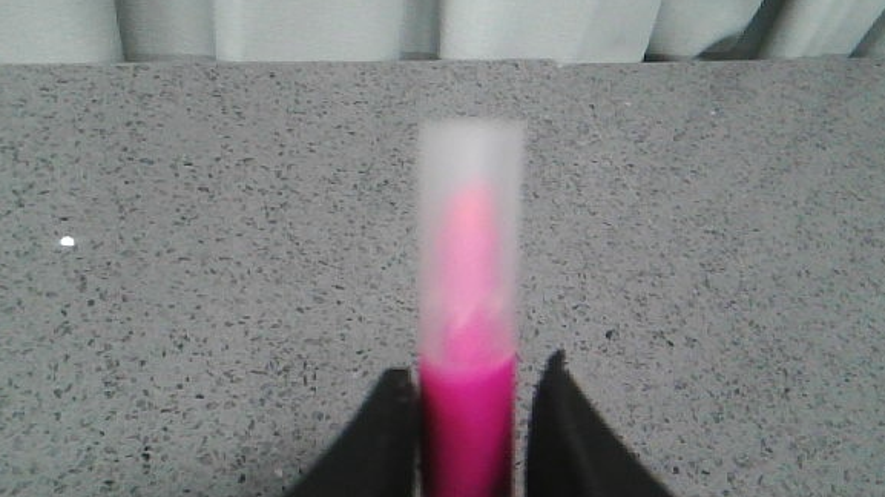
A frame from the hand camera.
Prompt: Break down the path from the hand to the pen near (471,379) into its three gripper-frame parts. (Unit: mm)
Response: Left: 1 millimetre / up: 13 millimetres / back: 8 millimetres

